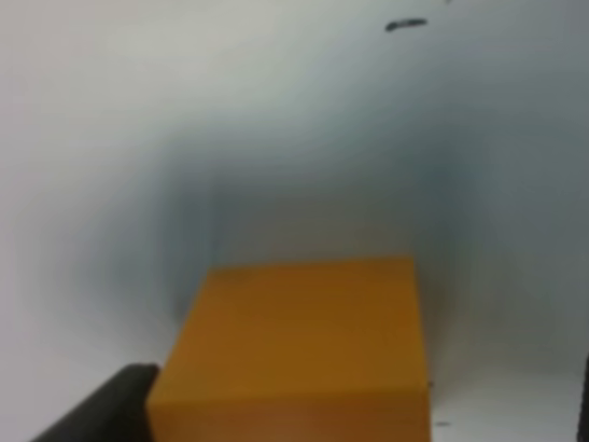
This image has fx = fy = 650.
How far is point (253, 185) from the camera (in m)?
0.124
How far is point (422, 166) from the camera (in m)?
0.122
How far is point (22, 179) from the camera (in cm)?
12.5
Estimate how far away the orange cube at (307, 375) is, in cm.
9.6
